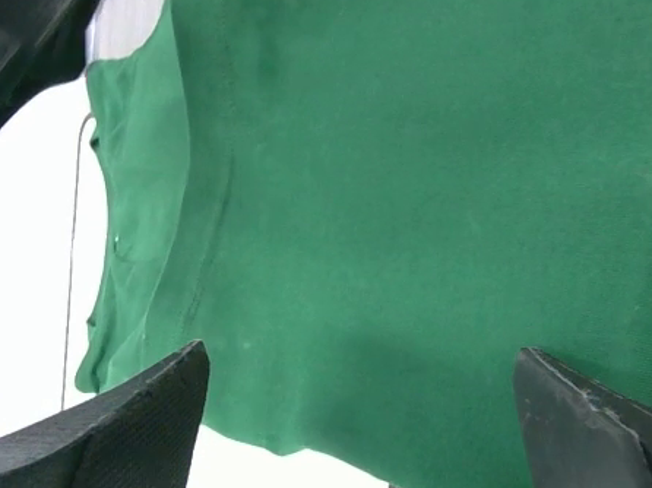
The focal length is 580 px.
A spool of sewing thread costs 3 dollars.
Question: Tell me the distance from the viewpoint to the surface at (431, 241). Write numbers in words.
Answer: Seven inches.

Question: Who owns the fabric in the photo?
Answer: I can't tell who owns it from the photo.

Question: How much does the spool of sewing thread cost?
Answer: 3 dollars

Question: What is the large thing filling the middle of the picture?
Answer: A green piece of cloth

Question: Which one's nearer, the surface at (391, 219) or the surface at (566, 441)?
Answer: The surface at (566, 441).

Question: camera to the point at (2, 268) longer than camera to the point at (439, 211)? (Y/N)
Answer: Y.

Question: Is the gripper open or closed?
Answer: The gripper is open, with its fingers spread apart.

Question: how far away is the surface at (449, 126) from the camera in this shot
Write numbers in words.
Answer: Seven inches.

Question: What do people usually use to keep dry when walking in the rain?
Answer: An umbrella or raincoat

